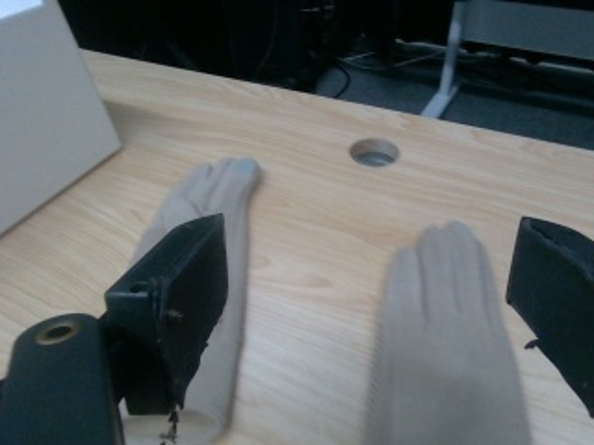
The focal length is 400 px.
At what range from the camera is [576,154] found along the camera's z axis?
1.211 ft

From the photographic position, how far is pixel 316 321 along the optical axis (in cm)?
26.6

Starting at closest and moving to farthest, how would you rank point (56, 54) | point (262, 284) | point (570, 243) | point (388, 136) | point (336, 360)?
point (570, 243) < point (336, 360) < point (262, 284) < point (56, 54) < point (388, 136)

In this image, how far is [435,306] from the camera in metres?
0.24

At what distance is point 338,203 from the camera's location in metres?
0.35

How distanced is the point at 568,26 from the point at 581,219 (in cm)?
132.6

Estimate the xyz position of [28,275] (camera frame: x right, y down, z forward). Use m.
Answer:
(-0.201, 0.040, 0.316)

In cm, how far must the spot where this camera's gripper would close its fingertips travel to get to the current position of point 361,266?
18.9

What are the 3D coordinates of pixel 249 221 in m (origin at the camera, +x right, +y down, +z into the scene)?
(-0.039, -0.001, 0.340)

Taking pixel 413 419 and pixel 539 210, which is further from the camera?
pixel 539 210

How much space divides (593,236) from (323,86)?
162.5 cm

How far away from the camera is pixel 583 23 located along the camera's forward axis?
4.036 ft

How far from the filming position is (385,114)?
447mm

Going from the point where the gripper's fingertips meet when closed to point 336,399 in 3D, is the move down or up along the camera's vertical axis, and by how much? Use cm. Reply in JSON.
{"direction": "down", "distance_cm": 9.3}

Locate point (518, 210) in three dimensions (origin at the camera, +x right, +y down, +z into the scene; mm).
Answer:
(186, -10, 323)

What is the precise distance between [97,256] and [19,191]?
0.312ft

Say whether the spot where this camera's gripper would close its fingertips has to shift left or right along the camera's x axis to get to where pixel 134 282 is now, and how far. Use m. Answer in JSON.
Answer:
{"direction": "left", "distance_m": 0.045}

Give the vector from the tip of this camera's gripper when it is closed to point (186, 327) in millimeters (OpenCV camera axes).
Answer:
(-38, 11, -34)

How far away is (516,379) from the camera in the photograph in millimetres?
218

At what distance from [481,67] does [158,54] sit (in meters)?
1.37

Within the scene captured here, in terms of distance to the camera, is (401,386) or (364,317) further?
(364,317)

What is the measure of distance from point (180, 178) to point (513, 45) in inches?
57.79

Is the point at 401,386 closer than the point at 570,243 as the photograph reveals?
No

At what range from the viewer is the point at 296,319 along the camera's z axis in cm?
26.8

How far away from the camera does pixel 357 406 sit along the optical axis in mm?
224

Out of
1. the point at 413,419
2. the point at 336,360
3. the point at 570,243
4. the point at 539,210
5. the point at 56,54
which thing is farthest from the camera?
the point at 56,54

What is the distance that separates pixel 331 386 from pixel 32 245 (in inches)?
10.48
